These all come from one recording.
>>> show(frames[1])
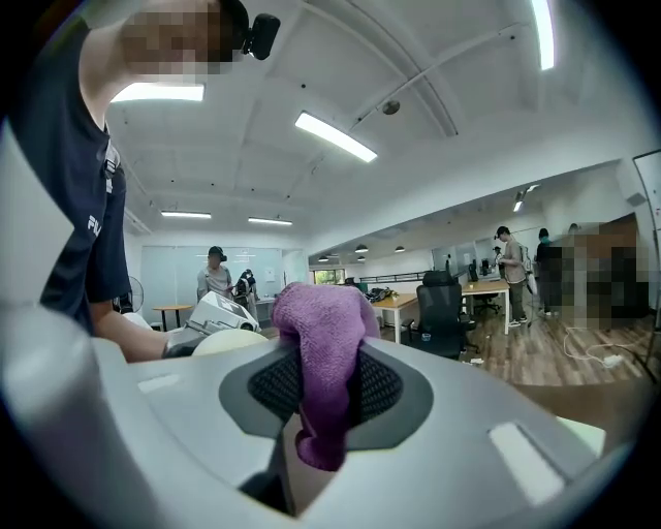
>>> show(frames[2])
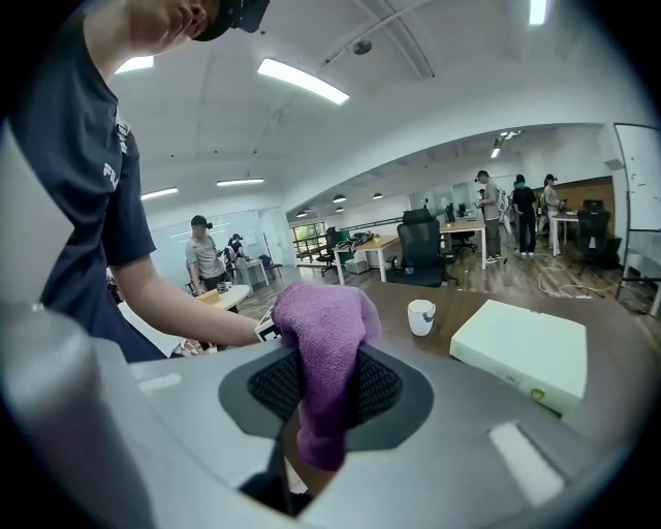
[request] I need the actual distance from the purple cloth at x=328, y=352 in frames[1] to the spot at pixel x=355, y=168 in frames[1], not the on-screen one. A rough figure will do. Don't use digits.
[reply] Four hundred nineteen centimetres
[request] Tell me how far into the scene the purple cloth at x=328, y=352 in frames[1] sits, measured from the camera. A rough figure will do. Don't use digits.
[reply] Eight centimetres
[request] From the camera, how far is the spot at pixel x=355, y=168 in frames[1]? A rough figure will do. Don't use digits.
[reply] Three hundred fifty-five centimetres
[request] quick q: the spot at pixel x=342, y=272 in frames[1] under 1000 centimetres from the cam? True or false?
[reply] True
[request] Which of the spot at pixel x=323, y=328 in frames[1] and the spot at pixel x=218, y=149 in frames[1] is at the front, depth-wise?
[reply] The spot at pixel x=323, y=328 in frames[1]
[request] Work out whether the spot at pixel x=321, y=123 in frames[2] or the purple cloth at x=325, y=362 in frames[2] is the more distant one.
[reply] The spot at pixel x=321, y=123 in frames[2]
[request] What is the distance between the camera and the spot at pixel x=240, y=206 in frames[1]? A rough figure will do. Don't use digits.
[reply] Four hundred thirty-six centimetres
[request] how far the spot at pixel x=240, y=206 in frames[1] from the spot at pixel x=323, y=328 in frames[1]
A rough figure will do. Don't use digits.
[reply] Five hundred forty-one centimetres
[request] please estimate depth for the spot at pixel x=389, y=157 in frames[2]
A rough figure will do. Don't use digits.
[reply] Two hundred fifty-two centimetres
